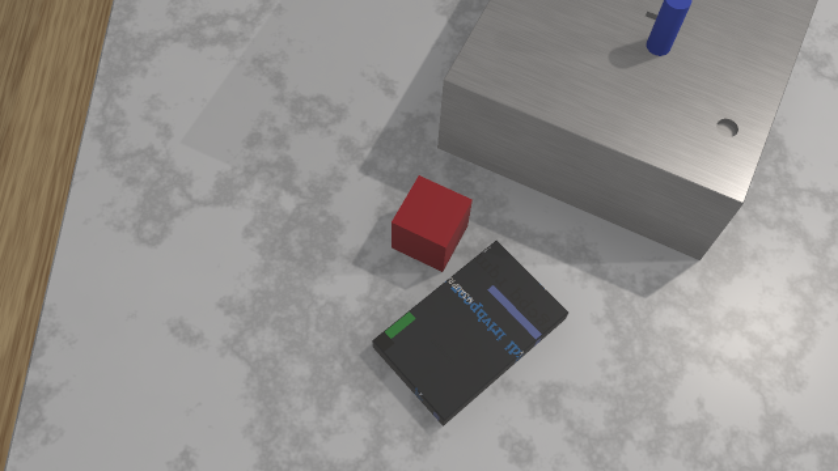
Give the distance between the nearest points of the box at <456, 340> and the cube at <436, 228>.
around 0.9 cm
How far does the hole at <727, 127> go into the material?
around 0.5 cm
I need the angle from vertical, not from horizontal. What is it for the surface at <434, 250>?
around 1 deg
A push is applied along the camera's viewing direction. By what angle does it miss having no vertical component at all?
around 64 deg
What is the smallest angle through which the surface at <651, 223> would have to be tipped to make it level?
around 90 deg
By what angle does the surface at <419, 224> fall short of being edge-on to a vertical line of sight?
around 90 deg
